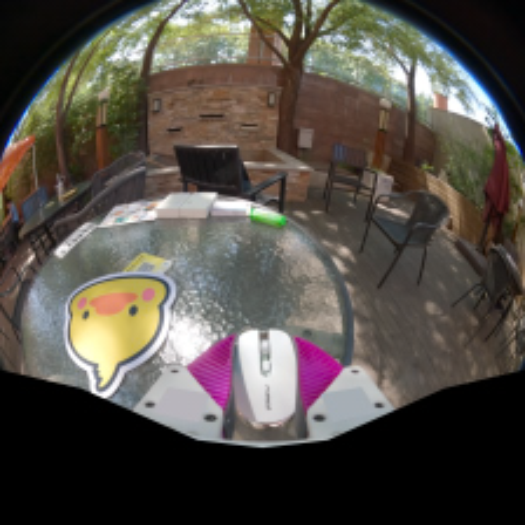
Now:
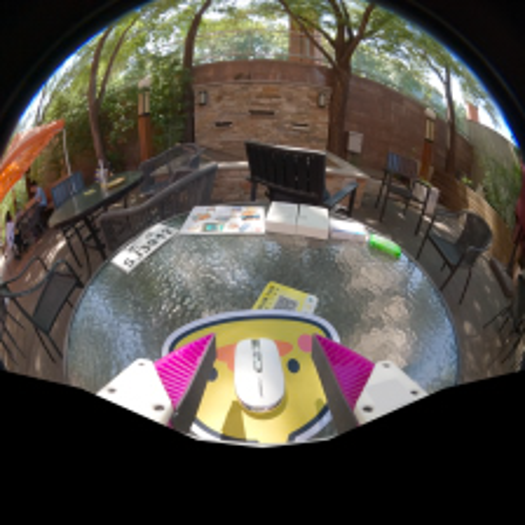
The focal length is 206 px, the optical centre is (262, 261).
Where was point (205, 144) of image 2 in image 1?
[157, 150]
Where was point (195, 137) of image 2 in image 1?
[149, 144]
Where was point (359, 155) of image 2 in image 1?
[310, 151]
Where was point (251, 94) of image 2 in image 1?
[202, 99]
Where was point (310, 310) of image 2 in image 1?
[162, 271]
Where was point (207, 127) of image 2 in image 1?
[160, 134]
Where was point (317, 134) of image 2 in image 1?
[266, 133]
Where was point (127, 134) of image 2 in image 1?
[87, 146]
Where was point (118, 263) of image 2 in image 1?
[56, 254]
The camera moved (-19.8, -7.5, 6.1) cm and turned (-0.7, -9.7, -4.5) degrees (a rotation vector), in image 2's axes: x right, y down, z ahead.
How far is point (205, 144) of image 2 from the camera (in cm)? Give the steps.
Same point in image 1: (157, 150)
Lens distortion: too large to triangulate
Depth ≈ 343.4 cm
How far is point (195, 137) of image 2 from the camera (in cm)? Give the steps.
Same point in image 1: (149, 144)
Lens distortion: too large to triangulate
Depth ≈ 331.9 cm
